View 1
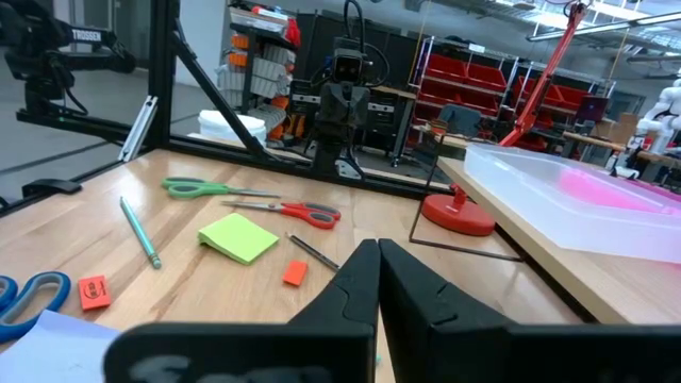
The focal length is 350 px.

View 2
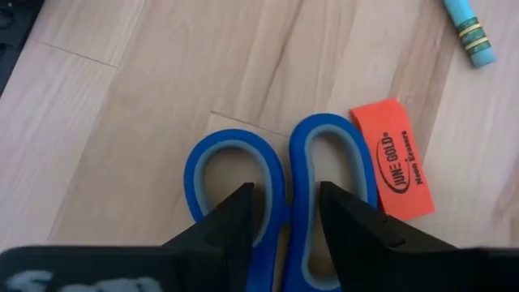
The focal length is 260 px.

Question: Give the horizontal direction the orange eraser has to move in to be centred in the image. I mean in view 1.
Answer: Right

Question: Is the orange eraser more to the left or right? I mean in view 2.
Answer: Right

